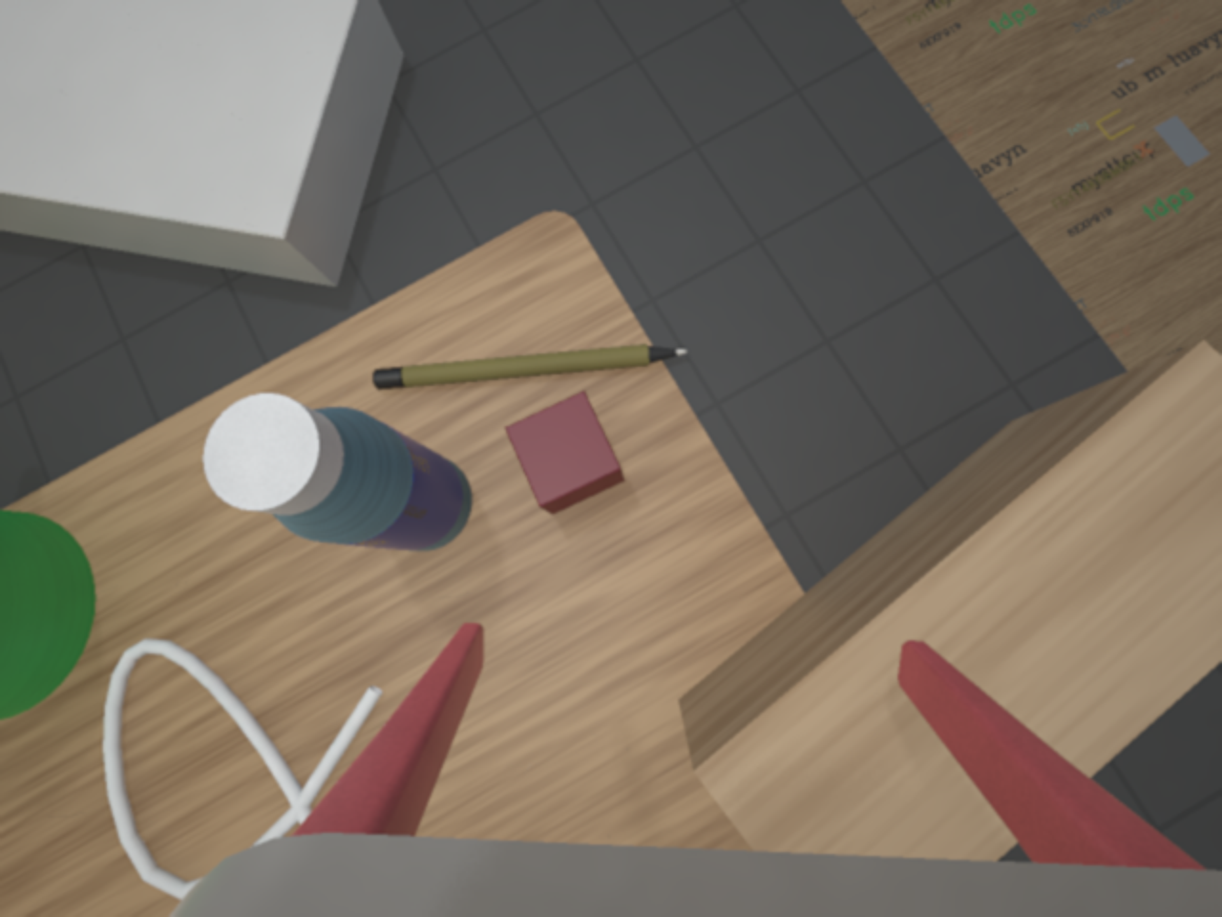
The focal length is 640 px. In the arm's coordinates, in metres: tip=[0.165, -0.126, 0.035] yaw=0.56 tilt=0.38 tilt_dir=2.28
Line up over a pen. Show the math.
Pen: at (522, 365)
Where the gripper would land: (672, 615)
Gap right in the picture ≈ -0.067 m
Gap up in the picture ≈ 0.102 m
Picture right, in the arm's axes = (cos(yaw), sin(yaw)) = (cos(0.56), sin(0.56)) = (0.847, 0.531)
Picture up, in the arm's axes = (-sin(yaw), cos(yaw)) = (-0.531, 0.847)
Move = gap right × picture right + gap up × picture up = -0.067 × (0.847, 0.531) + 0.102 × (-0.531, 0.847) = (-0.111, 0.051) m
New position = tip + move = (0.165, -0.126) + (-0.111, 0.051) = (0.054, -0.075) m
Length of the move = √((-0.111)² + 0.051²) = 0.122 m
Lined up before moving (within 0.02 m)? 0.122 ≥ 0.02, so no
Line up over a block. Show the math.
Block: at (1007, 591)
Where the gripper would land: (672, 615)
Gap right in the picture ≈ 0.084 m
Gap up in the picture ≈ 0.015 m
Picture right, in the arm's axes = (cos(yaw), sin(yaw)) = (cos(0.56), sin(0.56)) = (0.847, 0.531)
Picture up, in the arm's axes = (-sin(yaw), cos(yaw)) = (-0.531, 0.847)
Move = gap right × picture right + gap up × picture up = 0.084 × (0.847, 0.531) + 0.015 × (-0.531, 0.847) = (0.063, 0.057) m
New position = tip + move = (0.165, -0.126) + (0.063, 0.057) = (0.228, -0.069) m
Length of the move = √(0.063² + 0.057²) = 0.085 m
Lined up before moving (within 0.02 m)? 0.085 ≥ 0.02, so no
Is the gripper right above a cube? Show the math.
Cube: at (566, 453)
Where the gripper would land: (672, 615)
Gap right in the picture ≈ -0.042 m
Gap up in the picture ≈ 0.059 m
Picture right, in the arm's axes = (cos(yaw), sin(yaw)) = (cos(0.56), sin(0.56)) = (0.847, 0.531)
Picture up, in the arm's axes = (-sin(yaw), cos(yaw)) = (-0.531, 0.847)
Move = gap right × picture right + gap up × picture up = -0.042 × (0.847, 0.531) + 0.059 × (-0.531, 0.847) = (-0.067, 0.028) m
New position = tip + move = (0.165, -0.126) + (-0.067, 0.028) = (0.098, -0.098) m
Length of the move = √((-0.067)² + 0.028²) = 0.073 m
Lined up (within 0.02 m)? 0.073 ≥ 0.02, so no
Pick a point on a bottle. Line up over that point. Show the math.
Bottle: at (337, 474)
Where the gripper would land: (672, 615)
Gap right in the picture ≈ -0.094 m
Gap up in the picture ≈ 0.039 m
Picture right, in the arm's axes = (cos(yaw), sin(yaw)) = (cos(0.56), sin(0.56)) = (0.847, 0.531)
Picture up, in the arm's axes = (-sin(yaw), cos(yaw)) = (-0.531, 0.847)
Move = gap right × picture right + gap up × picture up = -0.094 × (0.847, 0.531) + 0.039 × (-0.531, 0.847) = (-0.100, -0.017) m
New position = tip + move = (0.165, -0.126) + (-0.100, -0.017) = (0.065, -0.143) m
Length of the move = √((-0.100)² + (-0.017)²) = 0.101 m
Lined up before moving (within 0.02 m)? 0.101 ≥ 0.02, so no
